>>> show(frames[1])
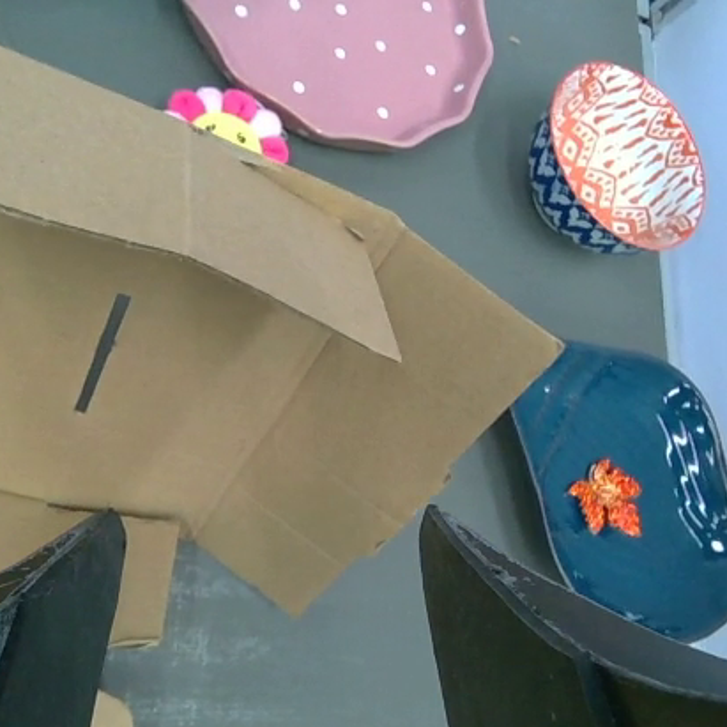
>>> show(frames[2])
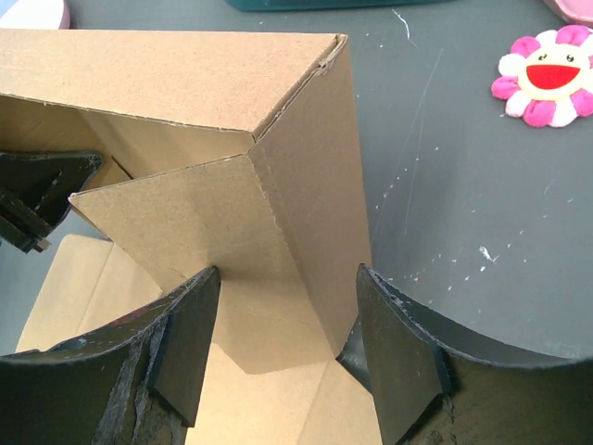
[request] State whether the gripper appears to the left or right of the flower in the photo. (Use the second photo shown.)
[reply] left
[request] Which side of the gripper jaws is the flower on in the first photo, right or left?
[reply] left
